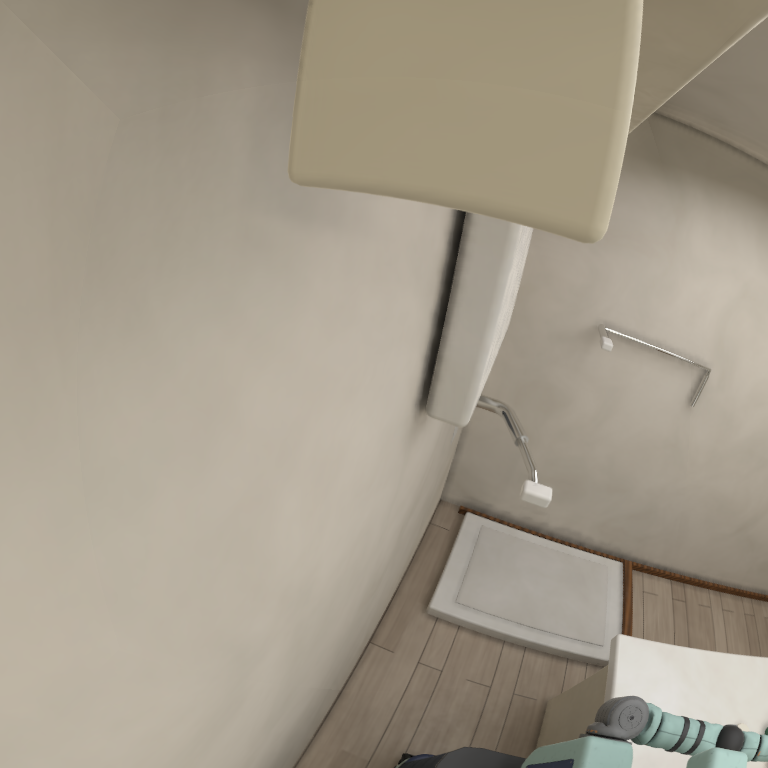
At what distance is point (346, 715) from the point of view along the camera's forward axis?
1.300 meters

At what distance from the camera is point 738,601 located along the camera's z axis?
1.731 meters

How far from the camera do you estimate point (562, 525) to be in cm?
224.2

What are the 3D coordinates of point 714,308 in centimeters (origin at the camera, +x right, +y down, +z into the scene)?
(155.1, -35.4, 135.0)

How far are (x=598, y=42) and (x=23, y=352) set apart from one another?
0.625ft

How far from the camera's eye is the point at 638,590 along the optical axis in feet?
6.354

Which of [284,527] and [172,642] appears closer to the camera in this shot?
[172,642]

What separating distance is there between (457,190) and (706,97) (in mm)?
1512

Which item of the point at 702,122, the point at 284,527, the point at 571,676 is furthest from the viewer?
the point at 571,676

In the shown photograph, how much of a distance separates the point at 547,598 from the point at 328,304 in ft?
7.197

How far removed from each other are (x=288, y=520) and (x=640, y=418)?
2.000m

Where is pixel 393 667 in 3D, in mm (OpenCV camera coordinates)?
(46, 1363, 1538)

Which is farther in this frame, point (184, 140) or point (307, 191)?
point (307, 191)

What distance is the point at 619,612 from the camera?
1.725 meters

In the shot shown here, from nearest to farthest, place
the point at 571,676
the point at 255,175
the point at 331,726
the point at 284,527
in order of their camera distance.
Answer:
the point at 255,175 < the point at 284,527 < the point at 331,726 < the point at 571,676

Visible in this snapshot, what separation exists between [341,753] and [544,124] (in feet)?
6.451

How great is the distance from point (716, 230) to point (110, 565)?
208.8 cm

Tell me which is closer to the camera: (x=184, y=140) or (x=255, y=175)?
(x=184, y=140)

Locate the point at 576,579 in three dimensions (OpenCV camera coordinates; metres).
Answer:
(1.145, 1.163, 1.932)

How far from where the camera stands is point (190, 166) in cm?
13.8

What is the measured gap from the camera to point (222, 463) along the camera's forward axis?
0.768 feet

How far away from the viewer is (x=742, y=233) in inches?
44.87

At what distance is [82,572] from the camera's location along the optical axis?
0.449ft
